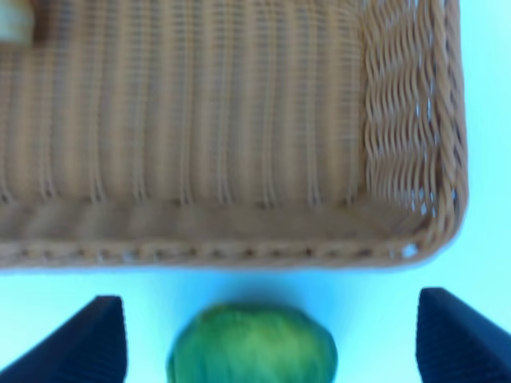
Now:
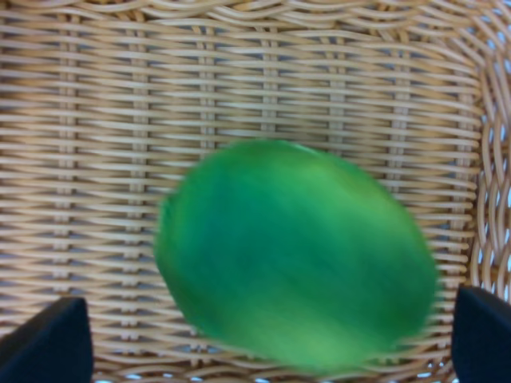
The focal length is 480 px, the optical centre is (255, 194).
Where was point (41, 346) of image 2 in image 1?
on the gripper
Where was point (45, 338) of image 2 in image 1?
on the gripper
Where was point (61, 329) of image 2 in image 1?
on the gripper
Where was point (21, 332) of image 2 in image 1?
on the gripper
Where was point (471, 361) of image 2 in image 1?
on the gripper
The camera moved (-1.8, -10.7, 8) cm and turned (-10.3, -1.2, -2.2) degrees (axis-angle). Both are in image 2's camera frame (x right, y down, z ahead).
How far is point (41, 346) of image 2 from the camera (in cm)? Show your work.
In image 1: it moves with the camera, so can't triangulate
Estimated depth ~ 9.7 cm
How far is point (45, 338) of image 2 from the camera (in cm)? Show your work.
In image 1: it moves with the camera, so can't triangulate
Estimated depth ~ 9.8 cm
